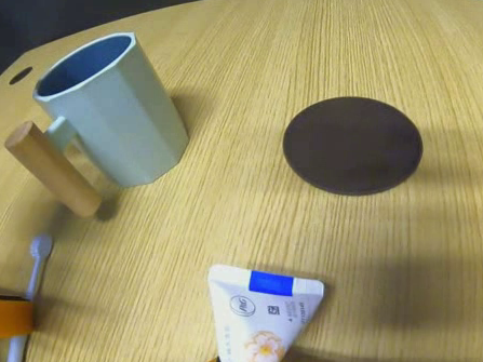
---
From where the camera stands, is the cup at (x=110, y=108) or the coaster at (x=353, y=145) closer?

cup

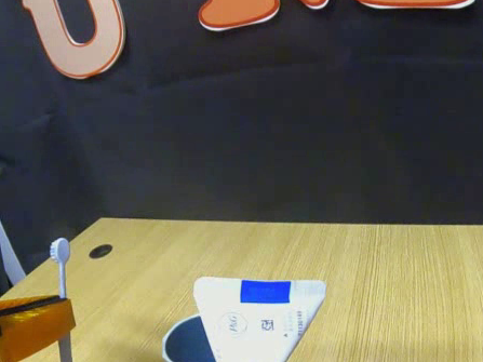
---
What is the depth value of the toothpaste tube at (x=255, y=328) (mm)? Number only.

123

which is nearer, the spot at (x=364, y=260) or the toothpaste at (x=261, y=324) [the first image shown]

toothpaste at (x=261, y=324)

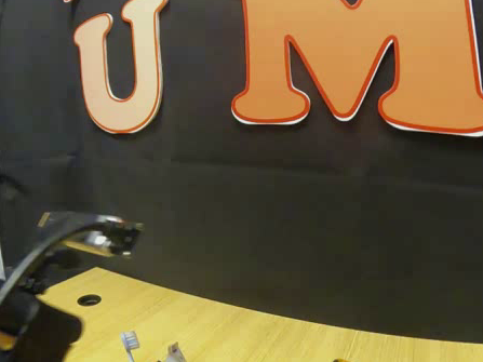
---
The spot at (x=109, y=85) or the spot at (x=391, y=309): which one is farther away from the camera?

spot at (x=109, y=85)

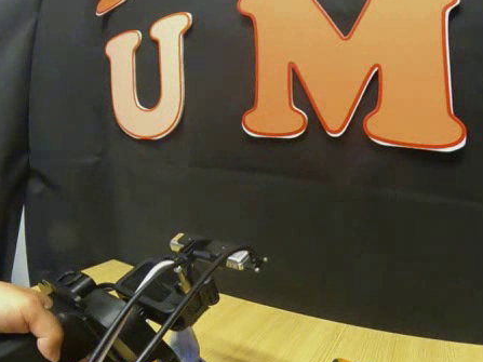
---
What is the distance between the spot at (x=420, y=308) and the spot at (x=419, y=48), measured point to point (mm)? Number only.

468

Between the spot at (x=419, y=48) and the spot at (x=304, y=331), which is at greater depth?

spot at (x=304, y=331)

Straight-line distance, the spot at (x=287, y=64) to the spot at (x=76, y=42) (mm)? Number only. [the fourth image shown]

639

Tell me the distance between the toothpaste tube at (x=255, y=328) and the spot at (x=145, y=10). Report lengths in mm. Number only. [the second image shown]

549

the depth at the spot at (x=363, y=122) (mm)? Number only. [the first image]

203

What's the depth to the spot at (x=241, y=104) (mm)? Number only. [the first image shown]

245

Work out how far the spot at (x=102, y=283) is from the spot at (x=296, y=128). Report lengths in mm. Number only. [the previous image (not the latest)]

541

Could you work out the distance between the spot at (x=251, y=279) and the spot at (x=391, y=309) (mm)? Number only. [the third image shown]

246

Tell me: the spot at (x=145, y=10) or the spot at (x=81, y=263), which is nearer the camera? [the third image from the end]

spot at (x=145, y=10)

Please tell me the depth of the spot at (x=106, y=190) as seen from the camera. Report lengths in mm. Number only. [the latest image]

840

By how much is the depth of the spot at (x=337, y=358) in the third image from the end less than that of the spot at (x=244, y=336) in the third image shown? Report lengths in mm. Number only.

206

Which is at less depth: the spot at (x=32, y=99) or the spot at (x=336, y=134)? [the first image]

spot at (x=336, y=134)

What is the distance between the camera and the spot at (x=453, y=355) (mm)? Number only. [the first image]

107

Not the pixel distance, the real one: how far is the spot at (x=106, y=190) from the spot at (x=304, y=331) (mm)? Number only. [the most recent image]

611

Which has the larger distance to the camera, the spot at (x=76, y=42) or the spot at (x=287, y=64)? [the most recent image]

spot at (x=76, y=42)

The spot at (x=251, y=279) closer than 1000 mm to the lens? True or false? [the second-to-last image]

True.

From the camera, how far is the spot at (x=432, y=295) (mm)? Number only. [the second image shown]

333

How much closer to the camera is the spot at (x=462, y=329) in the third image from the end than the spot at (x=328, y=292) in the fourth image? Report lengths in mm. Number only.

302

